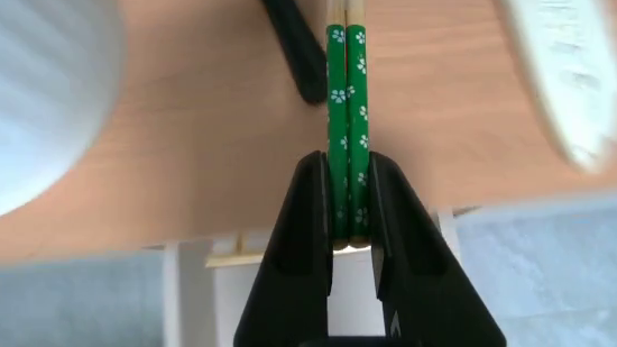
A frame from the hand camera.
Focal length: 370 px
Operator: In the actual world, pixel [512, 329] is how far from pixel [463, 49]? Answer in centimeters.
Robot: 85.1 centimetres
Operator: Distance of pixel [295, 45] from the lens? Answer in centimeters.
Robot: 18.8 centimetres
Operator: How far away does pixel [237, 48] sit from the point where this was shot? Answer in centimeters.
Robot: 19.4 centimetres
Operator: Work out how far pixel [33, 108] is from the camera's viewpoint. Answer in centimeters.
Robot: 18.5 centimetres
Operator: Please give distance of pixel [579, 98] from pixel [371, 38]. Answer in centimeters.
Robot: 10.4 centimetres
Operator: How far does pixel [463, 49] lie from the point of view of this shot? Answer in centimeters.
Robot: 18.1 centimetres
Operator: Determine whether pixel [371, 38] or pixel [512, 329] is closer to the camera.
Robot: Pixel [371, 38]
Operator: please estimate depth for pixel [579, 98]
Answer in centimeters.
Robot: 17.0 centimetres
